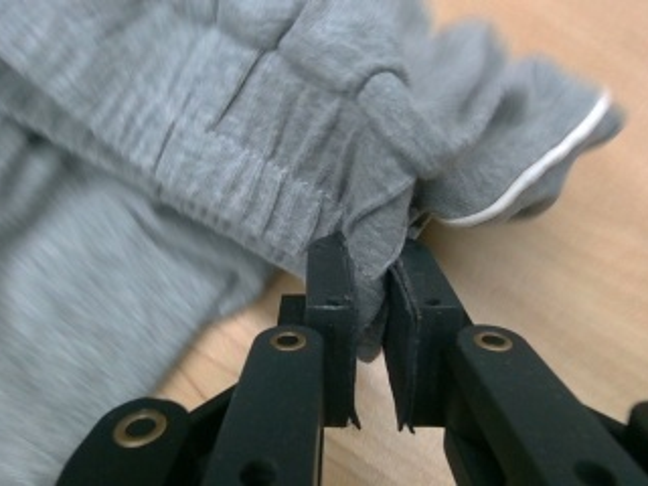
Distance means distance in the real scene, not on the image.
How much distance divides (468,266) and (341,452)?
74 millimetres

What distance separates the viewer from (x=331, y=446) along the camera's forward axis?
137 millimetres

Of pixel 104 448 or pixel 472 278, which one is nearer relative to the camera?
pixel 104 448

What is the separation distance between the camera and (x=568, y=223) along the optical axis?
0.158 meters

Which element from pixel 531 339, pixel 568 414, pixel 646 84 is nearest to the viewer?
pixel 568 414

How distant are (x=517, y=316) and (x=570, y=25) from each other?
0.141m

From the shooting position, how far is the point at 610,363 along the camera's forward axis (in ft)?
0.460

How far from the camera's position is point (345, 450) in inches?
5.36

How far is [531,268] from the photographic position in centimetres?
15.1

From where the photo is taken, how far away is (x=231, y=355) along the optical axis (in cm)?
14.2

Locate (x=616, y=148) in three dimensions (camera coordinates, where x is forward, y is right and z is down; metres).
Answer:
(0.171, 0.115, -0.037)

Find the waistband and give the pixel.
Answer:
(252,173)

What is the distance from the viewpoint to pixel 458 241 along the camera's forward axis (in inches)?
6.06

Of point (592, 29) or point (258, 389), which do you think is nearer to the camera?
point (258, 389)

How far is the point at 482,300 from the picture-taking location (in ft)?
0.478

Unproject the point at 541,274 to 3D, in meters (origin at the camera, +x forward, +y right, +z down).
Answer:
(0.150, 0.075, 0.011)

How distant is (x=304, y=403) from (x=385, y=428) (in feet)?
0.309

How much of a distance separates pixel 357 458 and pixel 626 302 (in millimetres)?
104
